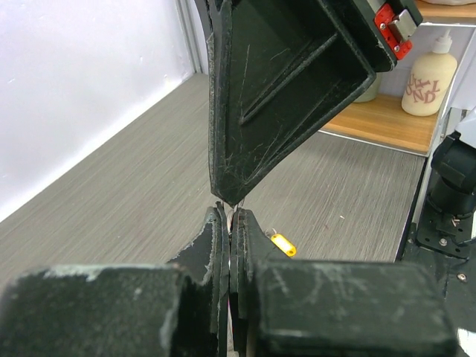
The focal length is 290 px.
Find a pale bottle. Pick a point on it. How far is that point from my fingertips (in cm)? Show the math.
Where the fingertips would meet: pixel (232, 215), depth ≈ 14.9 cm
Pale bottle: pixel (431, 78), depth ≈ 58.8 cm
Ahead = object depth - fingertip depth = 58.8 - 14.9 = 43.9 cm
Right of the fingertips ≈ 39.5 cm
Down from the fingertips ≈ -22.5 cm
Distance = √(ahead² + right² + down²) = √(43.9² + 39.5² + (-22.5)²) = 63.2 cm
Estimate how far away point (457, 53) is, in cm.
58.5
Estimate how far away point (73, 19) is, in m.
0.623
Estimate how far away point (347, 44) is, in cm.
10.4
